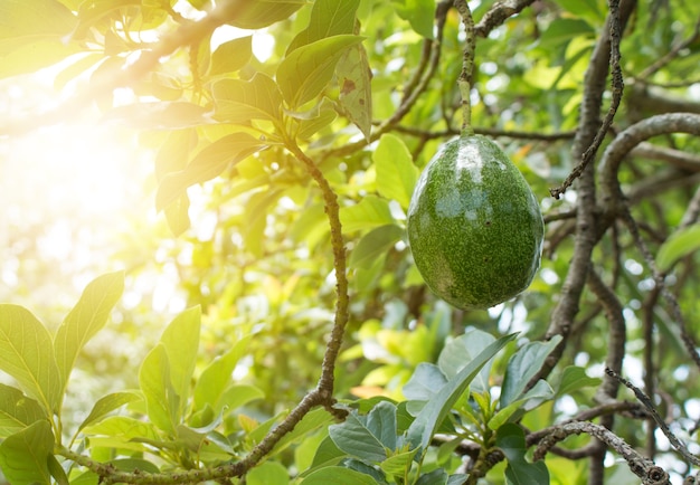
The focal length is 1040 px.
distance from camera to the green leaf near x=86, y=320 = 77 centimetres
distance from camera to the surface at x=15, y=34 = 75 centimetres
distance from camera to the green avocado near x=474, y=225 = 72 centimetres
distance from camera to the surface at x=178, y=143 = 81 centimetres
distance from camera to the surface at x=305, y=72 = 72 centimetres
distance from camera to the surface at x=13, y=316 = 74 centimetres
